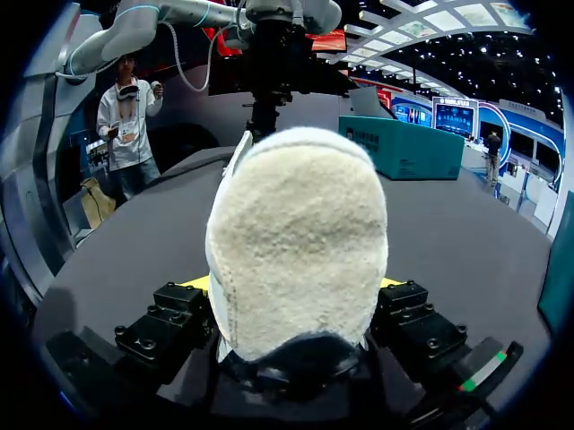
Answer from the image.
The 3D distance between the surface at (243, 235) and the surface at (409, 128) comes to 0.44 metres.
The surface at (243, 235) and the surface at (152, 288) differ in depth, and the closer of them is the surface at (243, 235).
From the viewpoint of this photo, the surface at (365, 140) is 0.49 metres away.
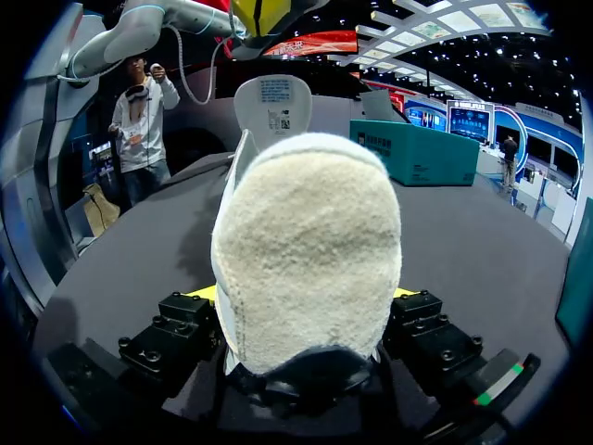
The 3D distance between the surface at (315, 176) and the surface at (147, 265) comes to 0.22 metres.
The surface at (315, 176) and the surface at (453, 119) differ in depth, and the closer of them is the surface at (315, 176).
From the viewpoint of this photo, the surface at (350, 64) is 3.97 metres away.
